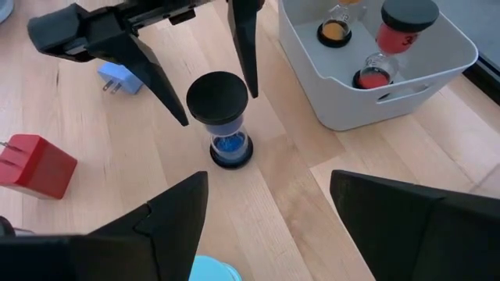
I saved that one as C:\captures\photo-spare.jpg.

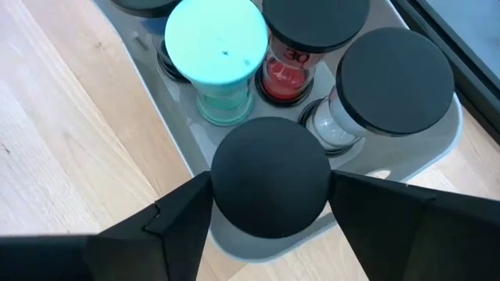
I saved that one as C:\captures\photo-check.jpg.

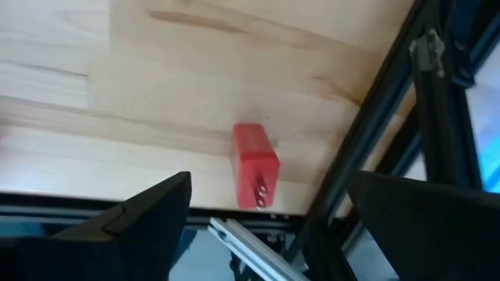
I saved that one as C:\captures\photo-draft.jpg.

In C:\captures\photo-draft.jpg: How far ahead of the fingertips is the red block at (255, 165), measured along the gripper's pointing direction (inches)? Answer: Only counting the approach direction, the red block at (255, 165) is forward of the fingertip plane by 2.6 inches.
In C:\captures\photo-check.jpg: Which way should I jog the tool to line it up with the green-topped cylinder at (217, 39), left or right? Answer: The green-topped cylinder at (217, 39) lies to the gripper's left.
